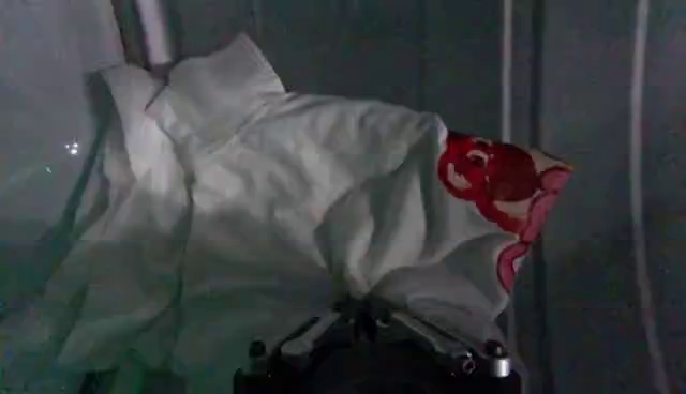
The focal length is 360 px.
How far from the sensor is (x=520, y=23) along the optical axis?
0.191m

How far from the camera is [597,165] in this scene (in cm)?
19.9

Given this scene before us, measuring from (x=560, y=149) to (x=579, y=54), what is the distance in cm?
5.2

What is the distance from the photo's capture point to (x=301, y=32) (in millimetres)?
202

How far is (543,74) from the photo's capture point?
0.643 ft

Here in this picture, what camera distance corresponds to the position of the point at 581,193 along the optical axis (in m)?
0.201

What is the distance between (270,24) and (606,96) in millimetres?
193

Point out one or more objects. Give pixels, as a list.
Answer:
- clothes [291, 215]

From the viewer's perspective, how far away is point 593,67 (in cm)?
19.3

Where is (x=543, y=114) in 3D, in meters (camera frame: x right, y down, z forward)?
(0.114, -0.050, 0.200)

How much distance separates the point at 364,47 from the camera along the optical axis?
201 millimetres

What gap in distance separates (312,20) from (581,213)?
0.190m

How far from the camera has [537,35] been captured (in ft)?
0.632

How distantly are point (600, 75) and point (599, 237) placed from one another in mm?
91

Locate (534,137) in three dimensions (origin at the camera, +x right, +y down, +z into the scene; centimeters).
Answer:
(10.9, -3.7, 20.2)
